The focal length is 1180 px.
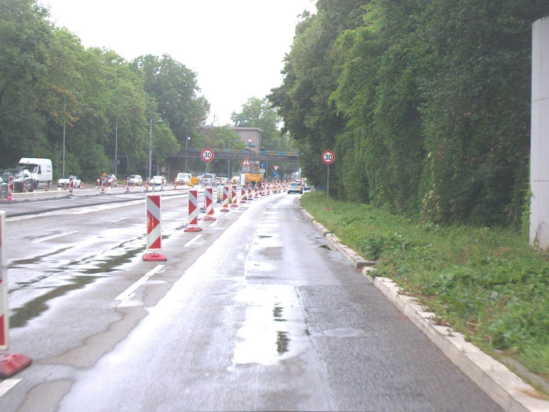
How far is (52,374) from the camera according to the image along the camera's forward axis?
9270 millimetres

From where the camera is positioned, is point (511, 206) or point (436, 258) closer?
point (436, 258)

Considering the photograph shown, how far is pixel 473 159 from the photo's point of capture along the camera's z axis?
97.2 feet

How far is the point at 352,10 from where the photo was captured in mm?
56171

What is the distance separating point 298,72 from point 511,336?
6957 cm

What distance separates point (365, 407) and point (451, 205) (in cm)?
2478

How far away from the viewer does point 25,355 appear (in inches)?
405

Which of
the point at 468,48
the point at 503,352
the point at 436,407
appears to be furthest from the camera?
the point at 468,48

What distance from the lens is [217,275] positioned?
1896cm

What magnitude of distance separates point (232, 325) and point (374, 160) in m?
47.1

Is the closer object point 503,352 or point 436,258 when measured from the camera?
point 503,352

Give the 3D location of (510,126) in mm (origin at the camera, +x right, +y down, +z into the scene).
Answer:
(6600, -2221, 32856)

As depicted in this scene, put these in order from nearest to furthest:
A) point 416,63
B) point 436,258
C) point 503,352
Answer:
point 503,352
point 436,258
point 416,63

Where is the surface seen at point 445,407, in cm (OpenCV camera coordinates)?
(119, 140, 820)

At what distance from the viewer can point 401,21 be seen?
3773 cm

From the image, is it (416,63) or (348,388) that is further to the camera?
(416,63)

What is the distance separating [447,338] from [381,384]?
6.51 feet

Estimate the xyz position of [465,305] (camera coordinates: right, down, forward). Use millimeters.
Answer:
(2096, 1085, 12893)

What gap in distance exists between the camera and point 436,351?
35.6 feet

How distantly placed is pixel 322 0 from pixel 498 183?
113 ft

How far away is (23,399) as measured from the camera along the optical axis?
880 cm

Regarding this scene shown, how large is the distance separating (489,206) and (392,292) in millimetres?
16455

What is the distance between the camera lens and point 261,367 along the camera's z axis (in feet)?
32.2
